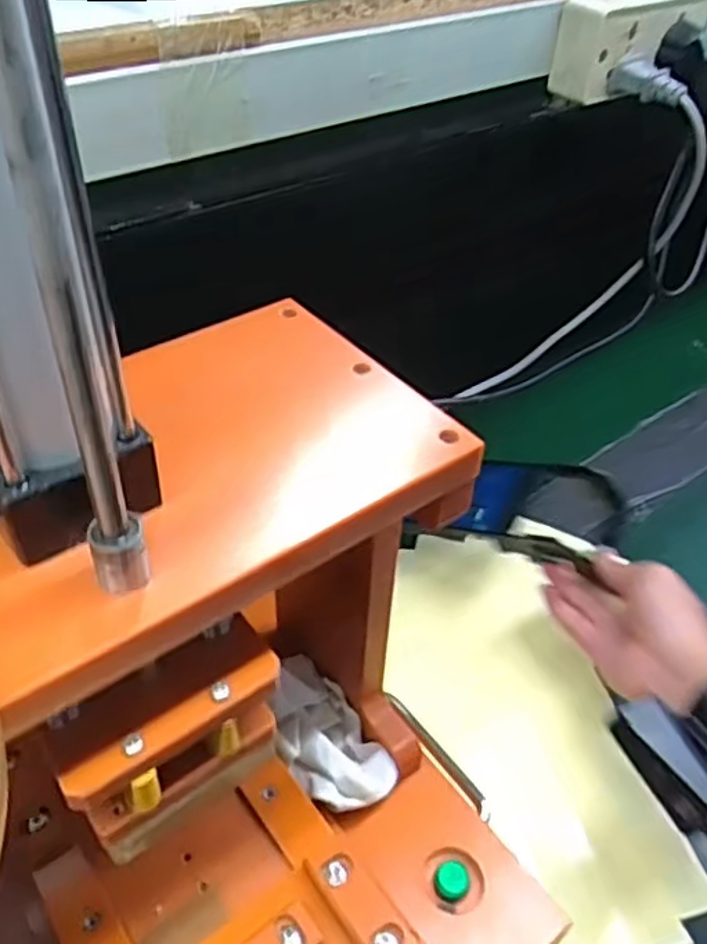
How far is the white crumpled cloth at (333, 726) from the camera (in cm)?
42.0
